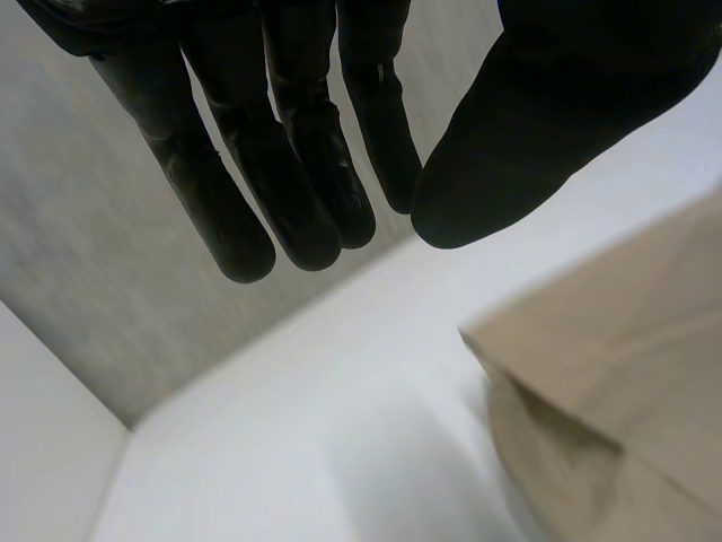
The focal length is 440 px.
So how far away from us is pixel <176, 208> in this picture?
0.687 meters
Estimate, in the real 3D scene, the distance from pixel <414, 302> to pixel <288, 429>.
0.227 meters
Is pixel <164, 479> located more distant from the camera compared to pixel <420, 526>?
yes
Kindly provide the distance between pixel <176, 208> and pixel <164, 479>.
0.387 meters
